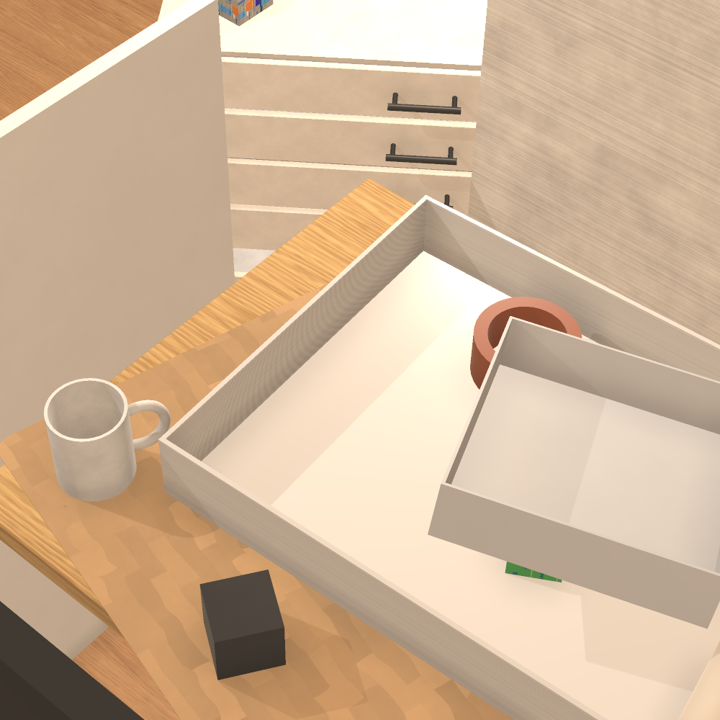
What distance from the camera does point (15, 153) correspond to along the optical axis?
159.1 cm

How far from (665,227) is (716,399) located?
0.406 metres

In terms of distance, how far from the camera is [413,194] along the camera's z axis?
98.72 inches

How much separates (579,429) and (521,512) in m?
0.195

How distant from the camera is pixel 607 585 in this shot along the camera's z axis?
4.081 feet

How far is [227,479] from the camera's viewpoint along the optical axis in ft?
4.392

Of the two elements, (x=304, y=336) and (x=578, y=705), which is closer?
(x=578, y=705)

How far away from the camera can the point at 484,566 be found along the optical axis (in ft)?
4.495

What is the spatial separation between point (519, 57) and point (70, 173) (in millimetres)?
515

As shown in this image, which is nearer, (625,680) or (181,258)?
(625,680)

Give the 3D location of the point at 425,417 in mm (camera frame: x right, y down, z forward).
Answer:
(61, 54, 1481)

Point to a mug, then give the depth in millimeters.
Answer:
(105, 453), 1370 millimeters

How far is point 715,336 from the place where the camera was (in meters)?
1.817

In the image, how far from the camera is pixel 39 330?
1.772m

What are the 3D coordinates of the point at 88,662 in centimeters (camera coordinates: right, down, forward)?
(-38.1, 42.5, 221.5)

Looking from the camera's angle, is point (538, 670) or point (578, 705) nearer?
point (578, 705)

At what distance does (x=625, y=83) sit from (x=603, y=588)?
25.68 inches

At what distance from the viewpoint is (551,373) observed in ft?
4.739
